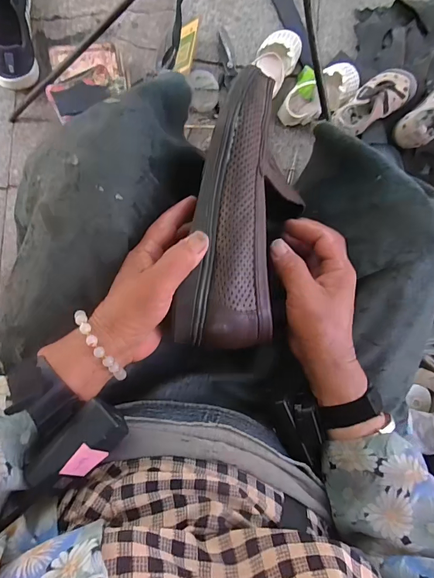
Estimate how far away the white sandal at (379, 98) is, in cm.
74.3
